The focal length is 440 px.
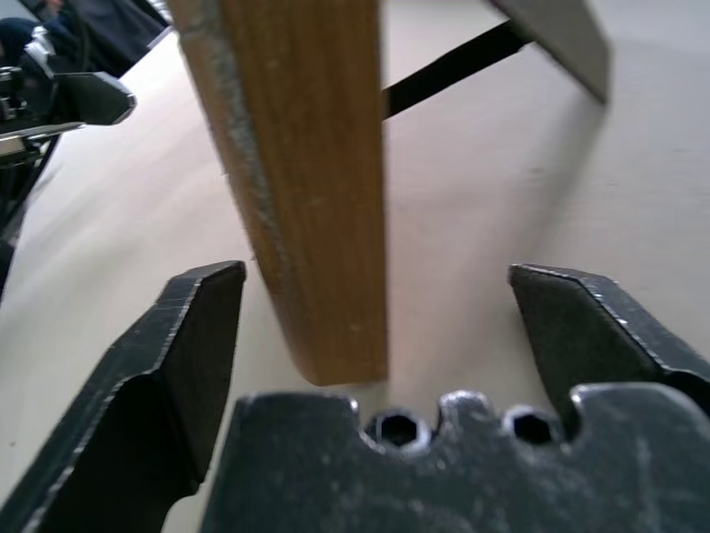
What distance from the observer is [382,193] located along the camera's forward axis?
78 millimetres

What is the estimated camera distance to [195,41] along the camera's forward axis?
6.1 cm

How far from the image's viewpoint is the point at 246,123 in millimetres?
66

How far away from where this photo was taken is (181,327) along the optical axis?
0.066 metres

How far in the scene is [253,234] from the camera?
82 mm

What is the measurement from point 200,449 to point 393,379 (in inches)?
2.32

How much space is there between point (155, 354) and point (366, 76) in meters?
0.050

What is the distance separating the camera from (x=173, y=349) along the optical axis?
2.46 inches

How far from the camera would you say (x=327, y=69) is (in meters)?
0.063

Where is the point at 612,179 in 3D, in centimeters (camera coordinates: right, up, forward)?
(7.6, 2.5, 12.5)

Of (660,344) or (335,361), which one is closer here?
(660,344)

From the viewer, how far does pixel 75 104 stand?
24.3cm

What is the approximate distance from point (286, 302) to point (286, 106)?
0.139 ft

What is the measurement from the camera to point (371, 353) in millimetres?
104

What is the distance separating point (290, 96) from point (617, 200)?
10.0 centimetres

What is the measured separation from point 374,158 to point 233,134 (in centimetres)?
2.3

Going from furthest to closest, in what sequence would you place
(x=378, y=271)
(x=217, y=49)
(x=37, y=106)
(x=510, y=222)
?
(x=37, y=106), (x=510, y=222), (x=378, y=271), (x=217, y=49)

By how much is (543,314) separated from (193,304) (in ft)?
0.222

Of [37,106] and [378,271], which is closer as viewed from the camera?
[378,271]

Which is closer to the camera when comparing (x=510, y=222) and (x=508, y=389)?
(x=508, y=389)

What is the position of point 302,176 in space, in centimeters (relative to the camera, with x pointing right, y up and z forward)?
(-0.8, 1.5, 7.2)

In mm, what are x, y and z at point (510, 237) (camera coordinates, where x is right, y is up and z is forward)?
(47, 8, 127)

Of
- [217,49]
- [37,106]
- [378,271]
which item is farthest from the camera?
[37,106]
